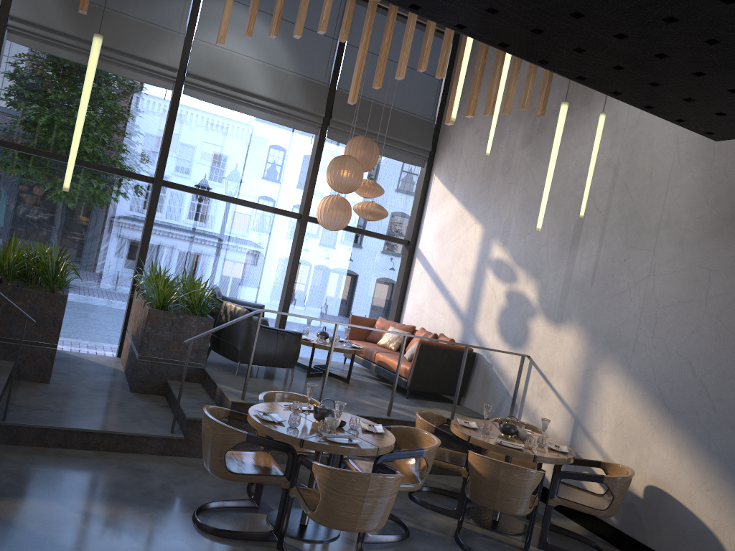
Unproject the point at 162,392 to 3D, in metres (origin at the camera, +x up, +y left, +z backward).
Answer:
(-1.25, 2.19, -6.79)

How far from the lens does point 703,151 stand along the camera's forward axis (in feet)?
18.4

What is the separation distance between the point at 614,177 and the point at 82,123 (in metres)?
4.97

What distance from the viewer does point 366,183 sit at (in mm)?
8381

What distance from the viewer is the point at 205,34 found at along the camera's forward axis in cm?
843

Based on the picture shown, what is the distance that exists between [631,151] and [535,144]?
158cm

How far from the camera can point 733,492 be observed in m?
4.79

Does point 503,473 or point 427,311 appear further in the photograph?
point 427,311

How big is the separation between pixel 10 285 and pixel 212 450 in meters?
3.33

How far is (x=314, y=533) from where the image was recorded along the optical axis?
4.52 m

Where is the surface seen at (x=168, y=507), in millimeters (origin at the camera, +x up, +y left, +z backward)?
(-1630, 1398, -4468)

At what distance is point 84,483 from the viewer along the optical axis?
4.58m

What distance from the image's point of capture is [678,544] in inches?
201

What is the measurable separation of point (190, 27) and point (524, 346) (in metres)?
5.87

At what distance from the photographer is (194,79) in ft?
27.5

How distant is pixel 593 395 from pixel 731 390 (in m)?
1.42

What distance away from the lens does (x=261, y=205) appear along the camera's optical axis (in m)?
8.96

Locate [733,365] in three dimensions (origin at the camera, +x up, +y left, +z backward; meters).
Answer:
(-0.70, -2.86, -4.98)

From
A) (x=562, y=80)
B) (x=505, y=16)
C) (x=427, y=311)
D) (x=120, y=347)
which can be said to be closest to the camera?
(x=505, y=16)

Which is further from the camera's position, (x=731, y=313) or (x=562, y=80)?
(x=562, y=80)

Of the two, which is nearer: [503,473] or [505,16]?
[505,16]

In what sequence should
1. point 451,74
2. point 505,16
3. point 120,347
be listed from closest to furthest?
1. point 505,16
2. point 120,347
3. point 451,74

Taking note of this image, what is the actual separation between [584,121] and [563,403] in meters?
3.09
